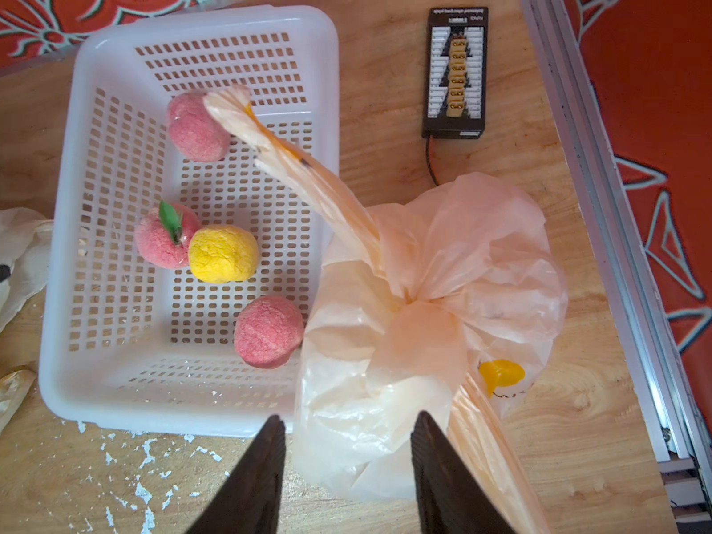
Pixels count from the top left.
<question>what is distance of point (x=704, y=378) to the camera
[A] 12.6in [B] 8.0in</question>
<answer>[A]</answer>
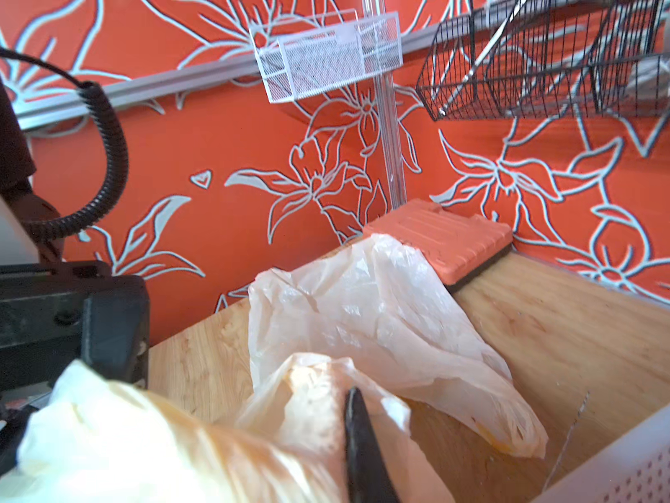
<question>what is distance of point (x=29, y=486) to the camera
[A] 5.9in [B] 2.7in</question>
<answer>[B]</answer>
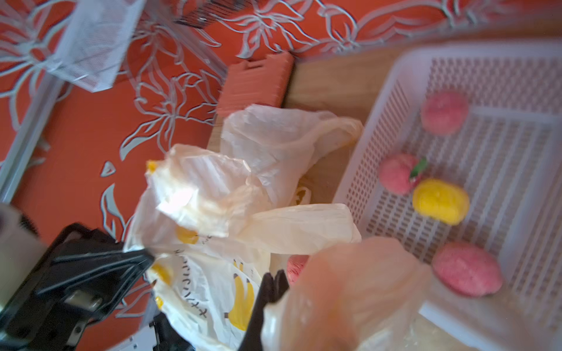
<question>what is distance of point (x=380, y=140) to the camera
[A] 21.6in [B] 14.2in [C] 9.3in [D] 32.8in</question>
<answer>[B]</answer>
